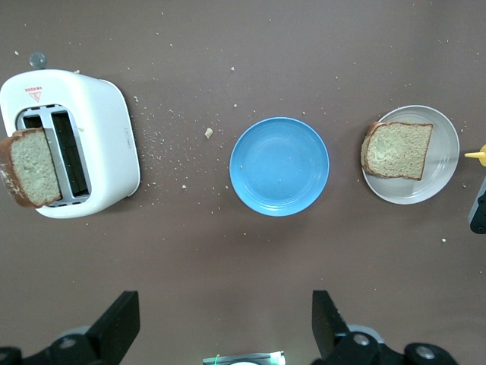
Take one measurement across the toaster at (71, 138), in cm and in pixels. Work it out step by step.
True size: about 21.4 cm
Edge pixels: (52, 69), (92, 213)
Apparent size = sqrt((92 - 52)^2 + (213 - 69)^2) = 149 px
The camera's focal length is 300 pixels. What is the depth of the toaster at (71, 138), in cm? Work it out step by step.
Distance = focal length * true size / apparent size = 300 * 21.4 / 149 = 43.1 cm
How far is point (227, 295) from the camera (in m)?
0.665
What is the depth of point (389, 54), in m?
0.564
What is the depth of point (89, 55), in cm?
55.7
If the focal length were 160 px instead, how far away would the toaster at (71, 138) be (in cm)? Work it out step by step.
Distance = focal length * true size / apparent size = 160 * 21.4 / 149 = 23.0 cm
